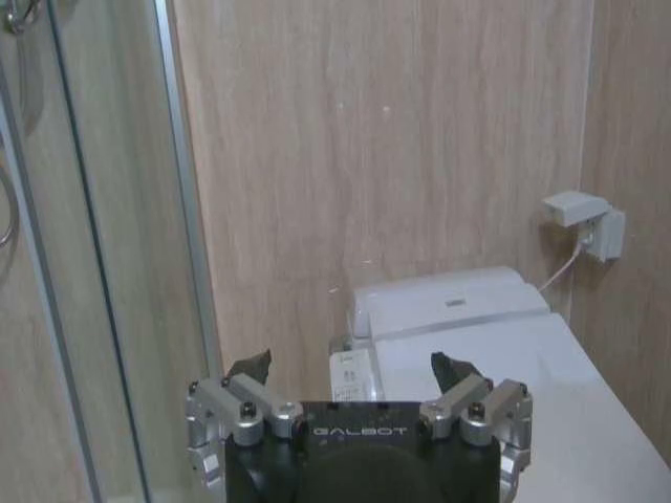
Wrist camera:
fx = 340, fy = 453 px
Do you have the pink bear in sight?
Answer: No
